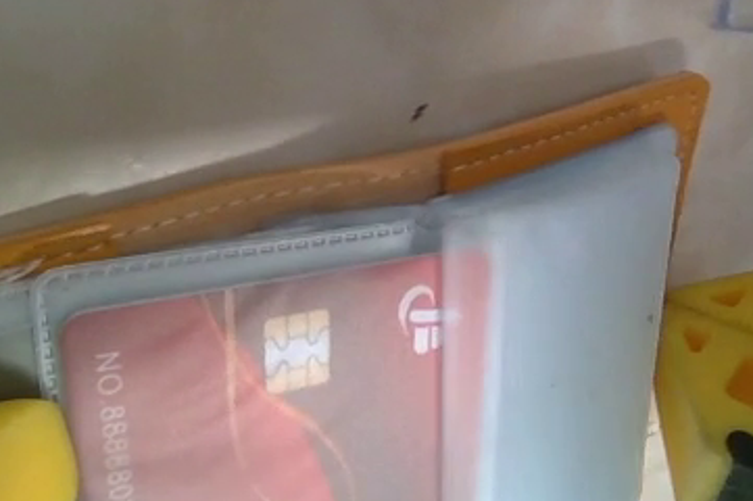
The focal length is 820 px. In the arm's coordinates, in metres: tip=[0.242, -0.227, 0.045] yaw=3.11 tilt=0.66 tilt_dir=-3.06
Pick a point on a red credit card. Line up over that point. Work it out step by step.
Red credit card: at (253, 474)
Spot straight below the gripper: (358, 367)
Error right in the picture ≈ -0.016 m
Error up in the picture ≈ -0.011 m
Picture right, in the arm's axes = (cos(yaw), sin(yaw)) = (cos(3.11), sin(3.11)) = (-1.000, 0.032)
Picture up, in the arm's axes = (-sin(yaw), cos(yaw)) = (-0.032, -1.000)
Move = error right × picture right + error up × picture up = -0.016 × (-1.000, 0.032) + (-0.011) × (-0.032, -1.000) = (0.016, 0.010) m
Goal = tip + move = (0.242, -0.227) + (0.016, 0.010) = (0.258, -0.217) m
Distance to move = √(0.016² + 0.010²) = 0.019 m
Lined up already (within 0.02 m)? 0.019 < 0.02, so yes
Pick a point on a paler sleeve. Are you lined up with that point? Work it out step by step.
Paler sleeve: at (553, 370)
Spot straight below the gripper: (358, 367)
Error right in the picture ≈ 0.031 m
Error up in the picture ≈ -0.012 m
Picture right, in the arm's axes = (cos(yaw), sin(yaw)) = (cos(3.11), sin(3.11)) = (-1.000, 0.032)
Picture up, in the arm's axes = (-sin(yaw), cos(yaw)) = (-0.032, -1.000)
Move = error right × picture right + error up × picture up = 0.031 × (-1.000, 0.032) + (-0.012) × (-0.032, -1.000) = (-0.031, 0.013) m
Goal = tip + move = (0.242, -0.227) + (-0.031, 0.013) = (0.211, -0.214) m
Distance to move = √((-0.031)² + 0.013²) = 0.034 m
Lined up (within 0.02 m)? 0.034 ≥ 0.02, so no
